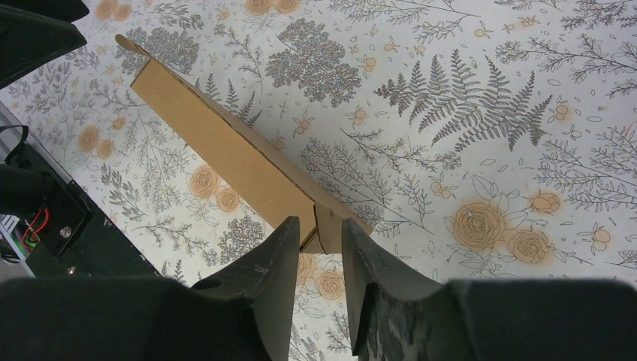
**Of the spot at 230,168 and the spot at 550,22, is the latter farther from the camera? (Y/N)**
Y.

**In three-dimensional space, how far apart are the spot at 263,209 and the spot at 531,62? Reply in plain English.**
About 28.0 centimetres, straight-line.

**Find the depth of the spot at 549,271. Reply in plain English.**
Roughly 25.7 centimetres.

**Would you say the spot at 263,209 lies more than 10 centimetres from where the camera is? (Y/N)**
Y.

